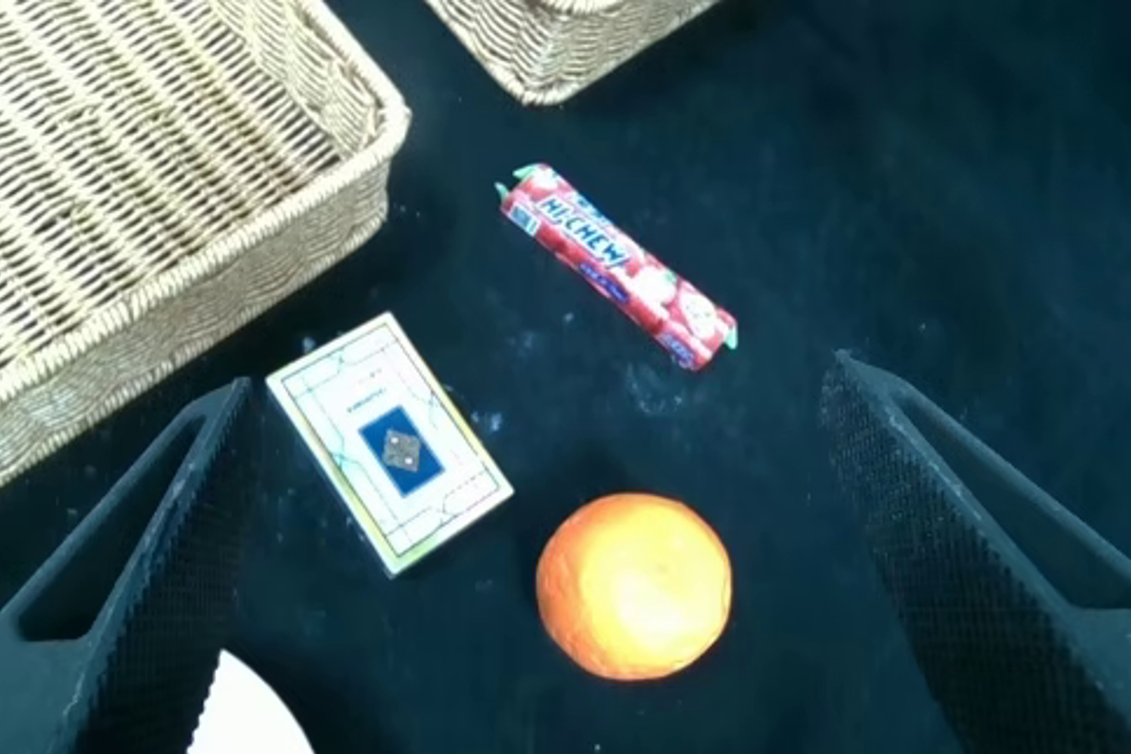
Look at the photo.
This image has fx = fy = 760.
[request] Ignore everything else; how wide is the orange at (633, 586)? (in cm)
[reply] 6.8 centimetres
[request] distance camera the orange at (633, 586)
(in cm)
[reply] 26.1 centimetres
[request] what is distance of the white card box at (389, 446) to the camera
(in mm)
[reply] 309 millimetres
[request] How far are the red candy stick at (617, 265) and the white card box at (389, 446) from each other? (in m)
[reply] 0.138 metres
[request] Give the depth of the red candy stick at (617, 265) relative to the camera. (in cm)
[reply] 35.5 centimetres
